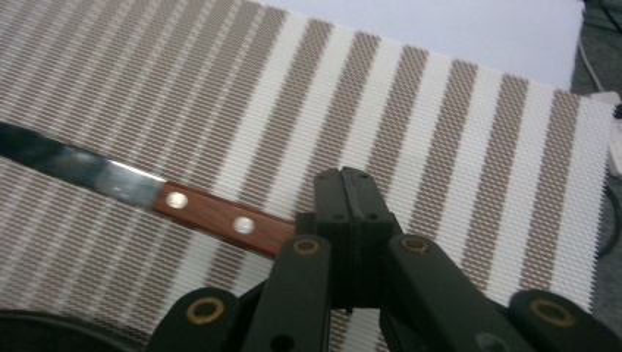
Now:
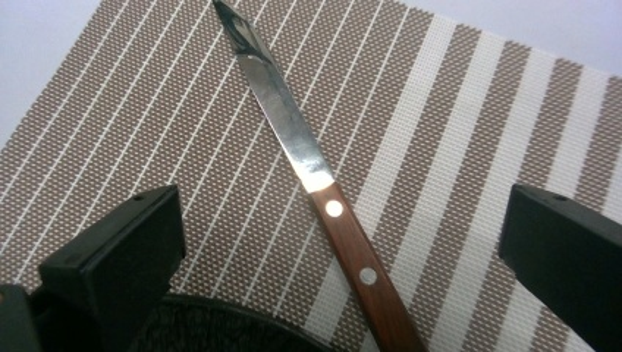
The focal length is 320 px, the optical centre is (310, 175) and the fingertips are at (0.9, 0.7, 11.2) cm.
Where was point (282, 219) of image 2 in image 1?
[127, 237]
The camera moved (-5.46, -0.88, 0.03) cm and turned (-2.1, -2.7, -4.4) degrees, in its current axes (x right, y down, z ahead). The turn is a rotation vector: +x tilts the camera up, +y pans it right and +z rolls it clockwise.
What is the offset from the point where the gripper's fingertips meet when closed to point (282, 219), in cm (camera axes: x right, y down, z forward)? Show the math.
Same point in image 1: (127, 237)
Lens distortion: small
Corrected for the turn = (127, 237) rotated by (2.1, 2.7, 4.4) degrees = (144, 210)
Shift in x = 144 - 282 = -138 px
Pixels from centre = 144 - 310 = -166 px
Depth = (focal length · move right - pixels from centre · move ahead) / shift = (320 · (-5.46) - (-166) · 0.03) / (-138) = (-1747.2 - (-4.98)) / (-138) = -1742.22 / (-138) = 12.6 cm
Right of the camera = (x - centre x) · depth / focal length = (282 - 310) · 12.6 / 320 = -1.1 cm
Down from the camera = (y - centre y) · depth / focal length = (219 - 175) · 12.6 / 320 = 1.7 cm
Offset = (right, down, depth) - fingertips = (-1.1, 1.7, 12.6) - (0.9, 0.7, 11.2) = (-2.0, 1.0, 1.4) cm
Between the fingers? maybe
